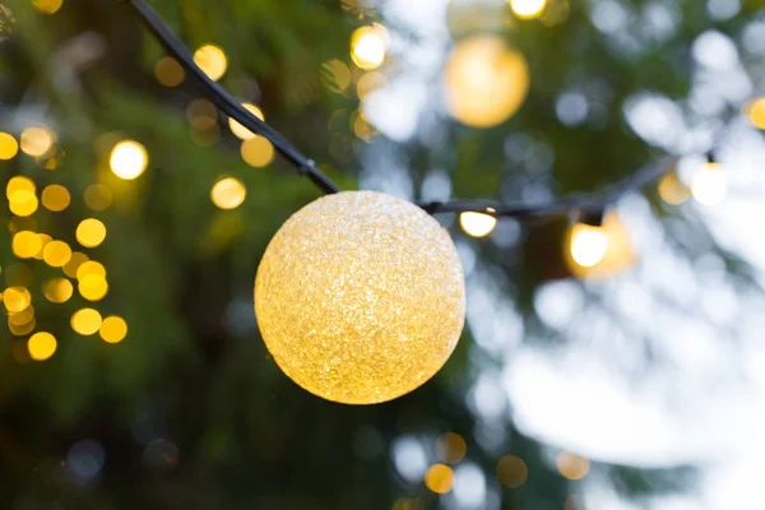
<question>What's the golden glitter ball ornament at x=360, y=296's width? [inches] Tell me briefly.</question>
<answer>Measured across, the golden glitter ball ornament at x=360, y=296 comes to 2.6in.</answer>
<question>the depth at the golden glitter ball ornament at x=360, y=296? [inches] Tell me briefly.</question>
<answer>The estimated depth of the golden glitter ball ornament at x=360, y=296 from the camera is 13.2in.</answer>
